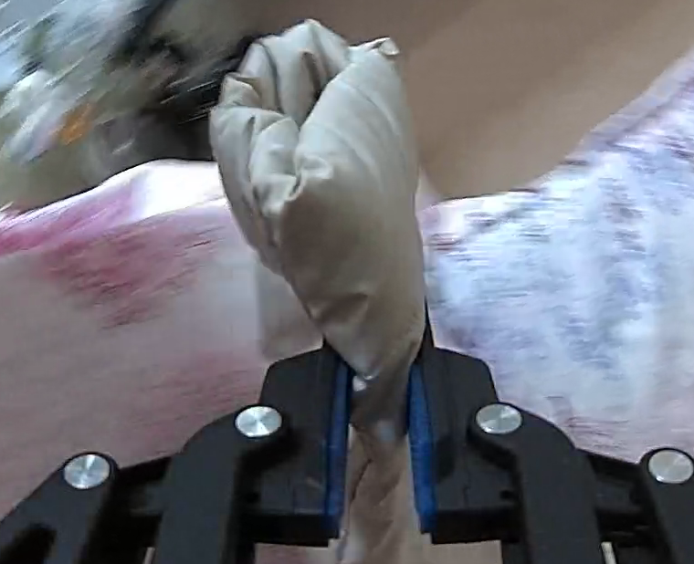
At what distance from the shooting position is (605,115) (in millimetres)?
541

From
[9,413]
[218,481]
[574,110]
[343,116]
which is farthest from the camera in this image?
[574,110]

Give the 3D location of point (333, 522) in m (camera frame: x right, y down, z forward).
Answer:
(-0.002, 0.032, 0.070)

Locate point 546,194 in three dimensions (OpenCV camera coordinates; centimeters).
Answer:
(18.8, -7.8, 50.1)

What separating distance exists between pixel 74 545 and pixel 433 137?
2.103 feet

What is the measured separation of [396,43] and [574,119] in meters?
0.234

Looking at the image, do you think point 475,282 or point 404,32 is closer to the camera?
point 475,282

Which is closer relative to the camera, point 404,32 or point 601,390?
point 601,390

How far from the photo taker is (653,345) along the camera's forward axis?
0.455 metres

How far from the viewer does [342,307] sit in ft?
0.308

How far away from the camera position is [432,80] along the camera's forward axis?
0.627 metres

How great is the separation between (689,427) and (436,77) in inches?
18.89

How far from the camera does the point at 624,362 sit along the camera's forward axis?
461mm

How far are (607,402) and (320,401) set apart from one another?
458 millimetres

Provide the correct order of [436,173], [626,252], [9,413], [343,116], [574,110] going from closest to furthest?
[343,116], [9,413], [626,252], [574,110], [436,173]

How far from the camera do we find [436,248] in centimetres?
51.2

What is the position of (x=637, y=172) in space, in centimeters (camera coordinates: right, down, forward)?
(27.5, -9.5, 47.4)

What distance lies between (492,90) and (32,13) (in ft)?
1.772

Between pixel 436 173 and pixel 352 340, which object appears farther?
pixel 436 173

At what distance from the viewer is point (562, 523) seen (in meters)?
0.059

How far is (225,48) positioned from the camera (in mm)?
727

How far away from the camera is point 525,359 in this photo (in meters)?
0.483

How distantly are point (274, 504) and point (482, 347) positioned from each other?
45.2 cm
